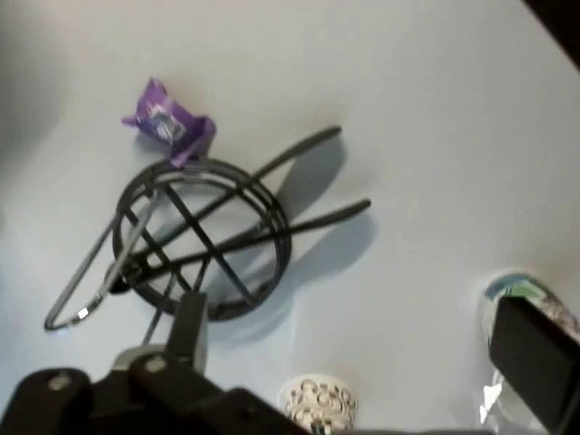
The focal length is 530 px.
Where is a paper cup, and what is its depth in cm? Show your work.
Pixel: (317, 399)
Edges: (284, 385), (353, 420)
Apparent span = sqrt((353 - 284)**2 + (420 - 385)**2) = 77 px
Real span ~ 8.1 cm
Depth = focal length * real span / apparent span = 530 * 8.1 / 77 = 55.8 cm
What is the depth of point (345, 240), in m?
0.49
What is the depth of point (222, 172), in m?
0.47
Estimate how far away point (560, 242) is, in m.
0.47
